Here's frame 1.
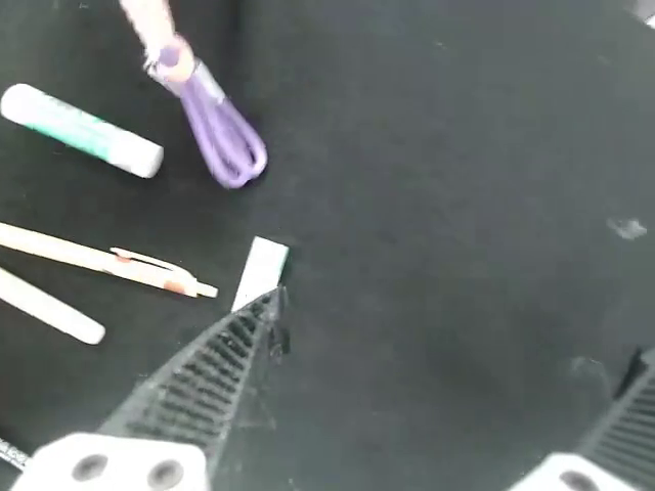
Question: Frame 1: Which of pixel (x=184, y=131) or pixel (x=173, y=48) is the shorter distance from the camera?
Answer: Pixel (x=173, y=48)

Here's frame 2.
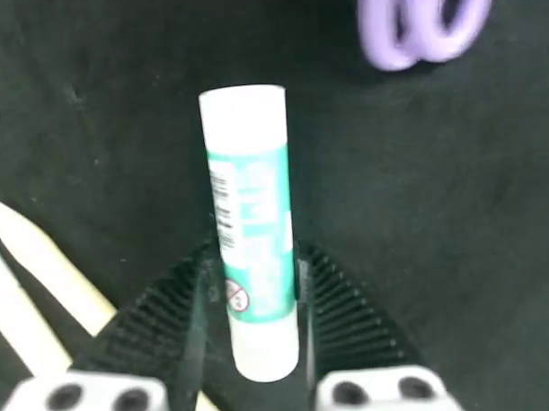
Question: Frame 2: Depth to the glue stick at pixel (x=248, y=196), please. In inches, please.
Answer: 4.5in

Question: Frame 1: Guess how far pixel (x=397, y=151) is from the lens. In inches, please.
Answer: 12.1in

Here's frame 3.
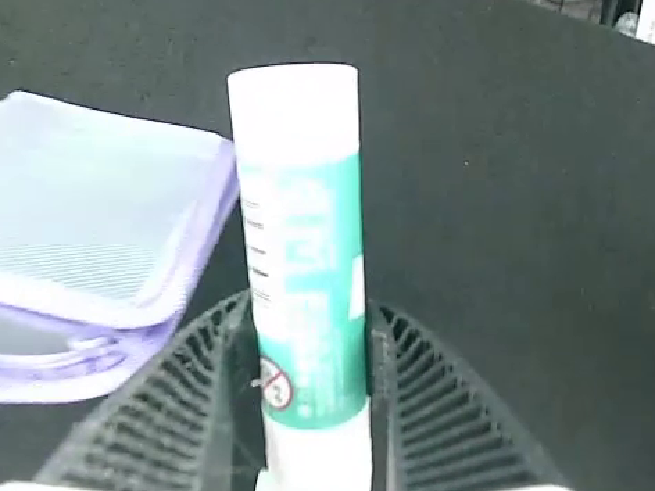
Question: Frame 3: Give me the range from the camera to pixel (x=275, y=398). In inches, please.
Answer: 5.0in

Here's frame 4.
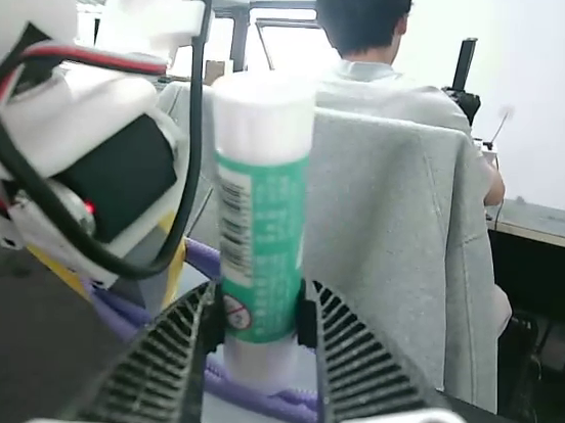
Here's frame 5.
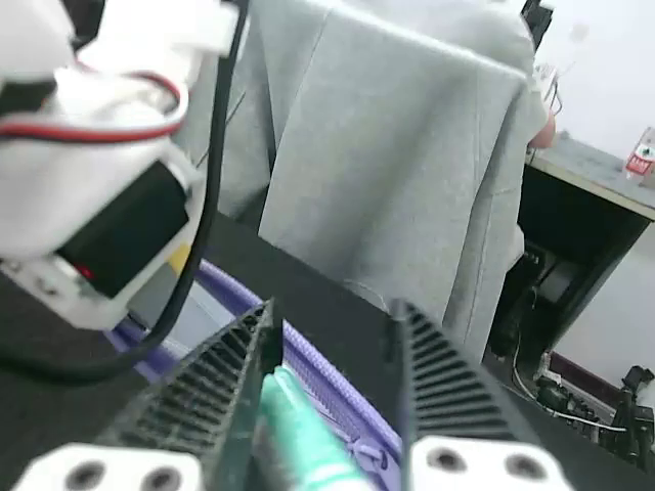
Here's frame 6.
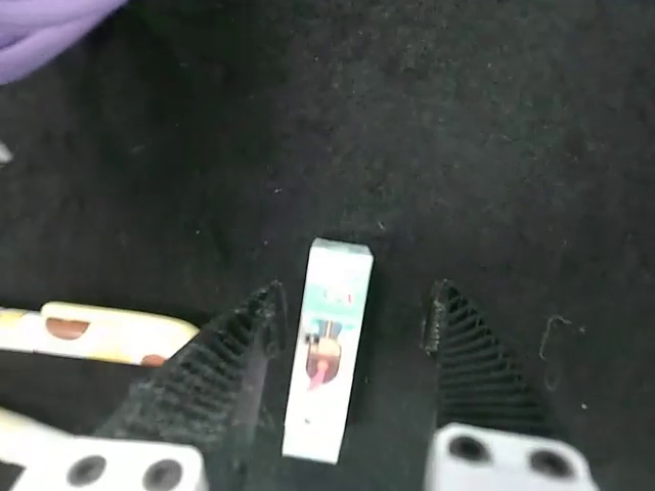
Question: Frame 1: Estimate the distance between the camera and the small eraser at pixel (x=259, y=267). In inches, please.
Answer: 10.5in

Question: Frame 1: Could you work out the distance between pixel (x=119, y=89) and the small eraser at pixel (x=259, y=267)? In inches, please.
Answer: 5.6in

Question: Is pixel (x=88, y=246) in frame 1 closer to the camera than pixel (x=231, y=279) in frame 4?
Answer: No

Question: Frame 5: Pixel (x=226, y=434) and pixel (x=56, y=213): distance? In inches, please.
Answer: 2.2in

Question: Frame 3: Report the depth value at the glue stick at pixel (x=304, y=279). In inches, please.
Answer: 4.6in

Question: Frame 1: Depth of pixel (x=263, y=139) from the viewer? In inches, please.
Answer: 11.6in

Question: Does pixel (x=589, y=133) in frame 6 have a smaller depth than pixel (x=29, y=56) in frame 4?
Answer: No

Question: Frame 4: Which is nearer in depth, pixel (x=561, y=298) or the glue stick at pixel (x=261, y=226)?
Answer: The glue stick at pixel (x=261, y=226)

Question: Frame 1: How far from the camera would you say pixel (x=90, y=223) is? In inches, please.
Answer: 10.5in

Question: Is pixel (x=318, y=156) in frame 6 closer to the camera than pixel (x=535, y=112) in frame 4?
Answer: Yes

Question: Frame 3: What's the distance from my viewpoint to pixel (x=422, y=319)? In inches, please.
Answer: 13.1in

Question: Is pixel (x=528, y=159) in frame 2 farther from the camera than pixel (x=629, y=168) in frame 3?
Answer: No

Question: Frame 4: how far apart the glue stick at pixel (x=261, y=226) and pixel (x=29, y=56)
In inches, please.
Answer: 2.5in

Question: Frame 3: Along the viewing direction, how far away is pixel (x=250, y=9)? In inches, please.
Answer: 14.6in

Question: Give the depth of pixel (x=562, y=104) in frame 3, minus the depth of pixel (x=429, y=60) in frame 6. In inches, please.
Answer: 8.9in

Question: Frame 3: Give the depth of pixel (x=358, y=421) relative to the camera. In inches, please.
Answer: 5.1in

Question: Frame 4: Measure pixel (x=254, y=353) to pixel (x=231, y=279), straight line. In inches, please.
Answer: 0.9in

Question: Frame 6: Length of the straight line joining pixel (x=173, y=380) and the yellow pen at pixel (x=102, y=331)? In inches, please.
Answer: 2.3in

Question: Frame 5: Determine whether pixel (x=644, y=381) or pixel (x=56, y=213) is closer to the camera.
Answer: Pixel (x=56, y=213)

